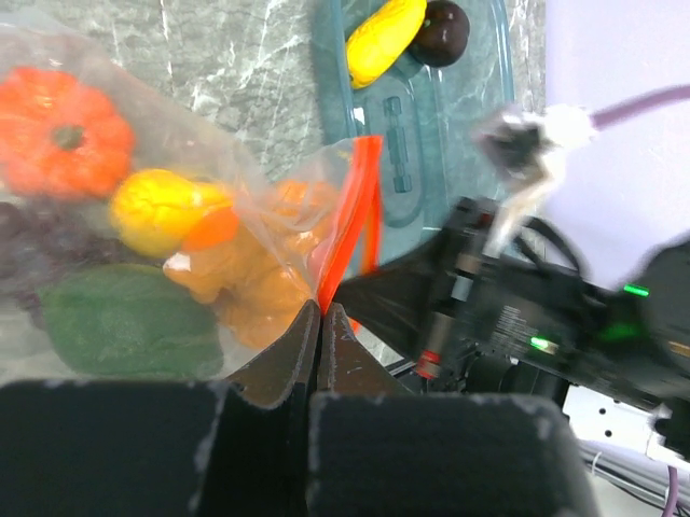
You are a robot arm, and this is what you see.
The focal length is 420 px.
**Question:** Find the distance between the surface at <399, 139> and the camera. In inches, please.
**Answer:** Depth: 18.9 in.

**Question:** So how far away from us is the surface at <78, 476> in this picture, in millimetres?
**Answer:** 30 mm or so.

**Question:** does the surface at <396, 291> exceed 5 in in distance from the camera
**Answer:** Yes.

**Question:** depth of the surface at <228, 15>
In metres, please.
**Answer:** It's roughly 0.345 m from the lens.

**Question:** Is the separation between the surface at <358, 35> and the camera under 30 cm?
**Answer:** No.

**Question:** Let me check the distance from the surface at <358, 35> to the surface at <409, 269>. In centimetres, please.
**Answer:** The distance is about 26.1 cm.

